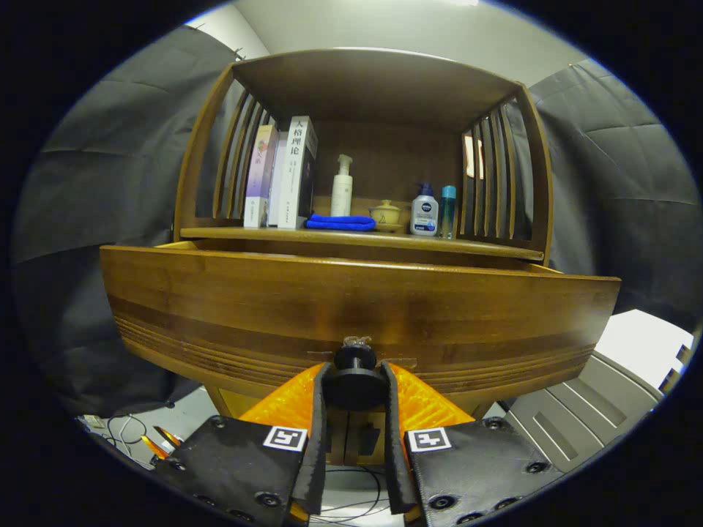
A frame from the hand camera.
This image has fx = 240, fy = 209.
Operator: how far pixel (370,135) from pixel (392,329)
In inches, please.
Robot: 24
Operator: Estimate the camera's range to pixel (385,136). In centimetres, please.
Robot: 57
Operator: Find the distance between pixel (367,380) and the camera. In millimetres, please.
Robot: 110
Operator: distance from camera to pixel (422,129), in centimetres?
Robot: 56
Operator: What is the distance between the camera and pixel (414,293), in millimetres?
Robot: 138
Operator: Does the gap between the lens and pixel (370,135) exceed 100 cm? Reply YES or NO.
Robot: NO
